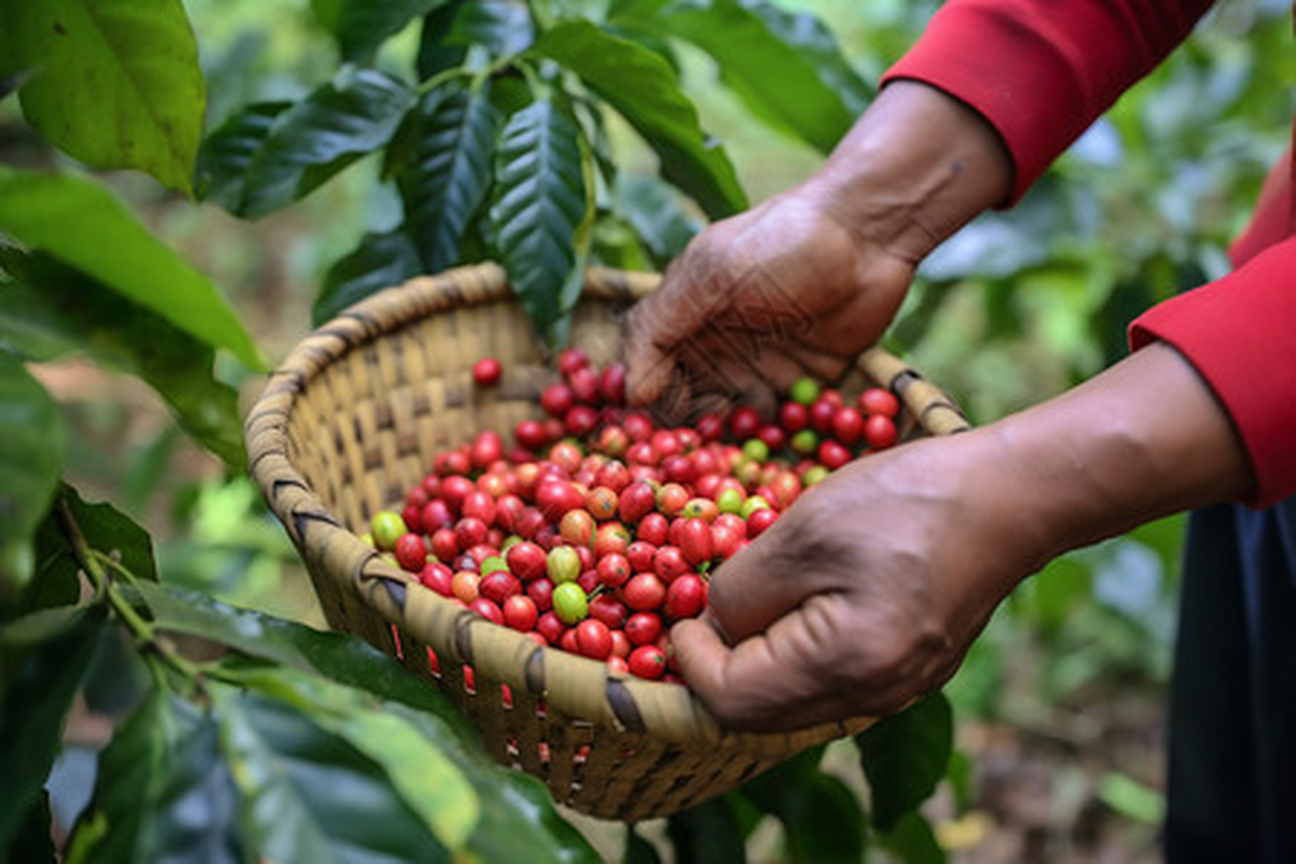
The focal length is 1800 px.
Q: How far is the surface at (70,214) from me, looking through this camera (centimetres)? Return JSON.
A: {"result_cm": 50.3}
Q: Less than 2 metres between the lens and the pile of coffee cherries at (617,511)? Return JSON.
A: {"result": true}
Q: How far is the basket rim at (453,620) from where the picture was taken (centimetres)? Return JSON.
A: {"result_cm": 59.4}
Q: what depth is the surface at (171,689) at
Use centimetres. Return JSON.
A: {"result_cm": 52.3}
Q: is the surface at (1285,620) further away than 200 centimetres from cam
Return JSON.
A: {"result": false}
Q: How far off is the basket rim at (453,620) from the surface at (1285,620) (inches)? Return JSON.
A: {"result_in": 16.9}
